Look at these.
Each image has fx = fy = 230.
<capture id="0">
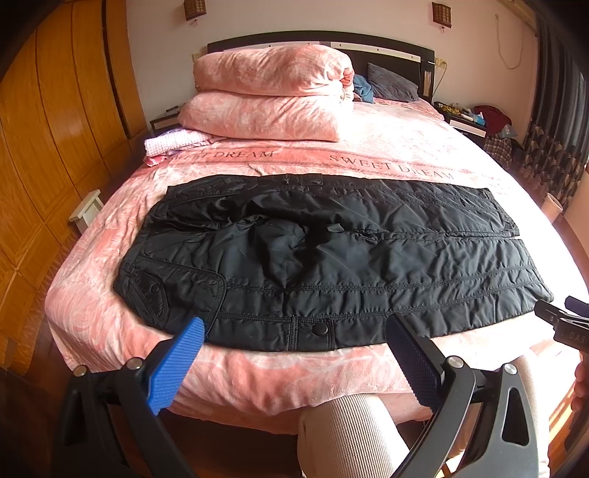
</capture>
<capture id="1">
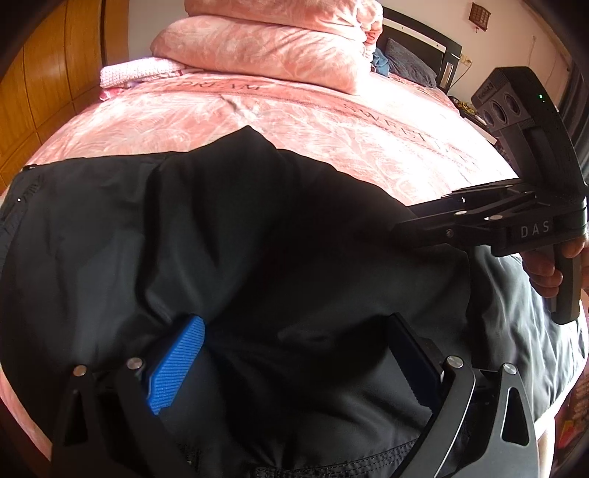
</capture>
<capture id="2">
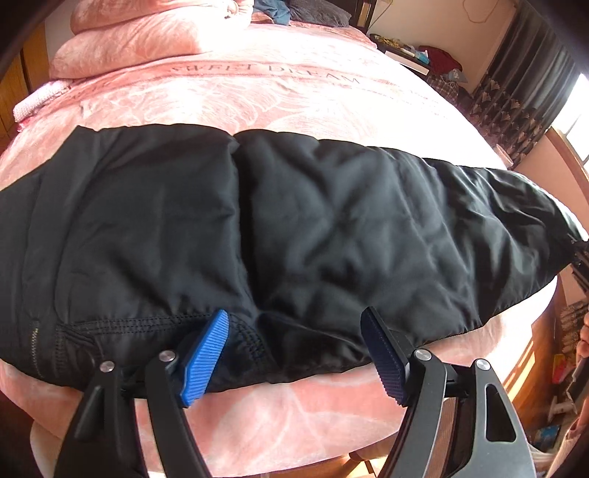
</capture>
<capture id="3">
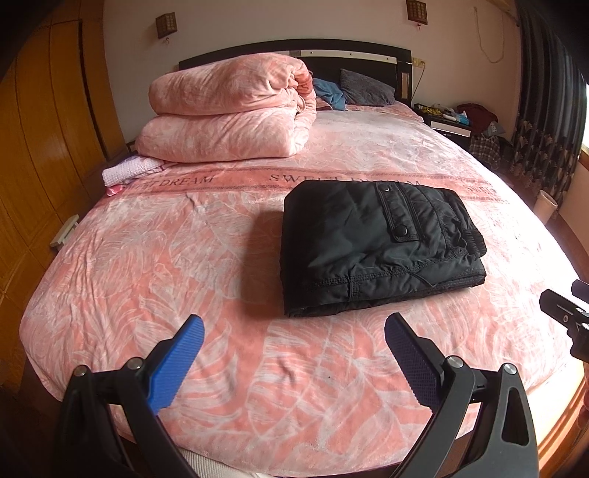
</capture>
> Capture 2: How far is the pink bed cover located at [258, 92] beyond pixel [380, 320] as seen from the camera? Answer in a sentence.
The distance from the camera to the pink bed cover located at [258, 92] exceeds that to pixel [380, 320] by 186 millimetres.
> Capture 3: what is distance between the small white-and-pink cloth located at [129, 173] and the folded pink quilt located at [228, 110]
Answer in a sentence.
A string stretched from the small white-and-pink cloth located at [129, 173] to the folded pink quilt located at [228, 110] would measure 450 millimetres.
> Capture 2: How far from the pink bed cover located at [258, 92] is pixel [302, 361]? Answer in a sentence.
Measured in 3D, the distance from pixel [302, 361] to the pink bed cover located at [258, 92] is 350 millimetres.
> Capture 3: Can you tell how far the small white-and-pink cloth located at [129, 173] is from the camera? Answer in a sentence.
From where the picture was taken, the small white-and-pink cloth located at [129, 173] is about 656 millimetres away.
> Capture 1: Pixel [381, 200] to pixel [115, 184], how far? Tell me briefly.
distance from pixel [381, 200] to pixel [115, 184] is roughly 184 millimetres
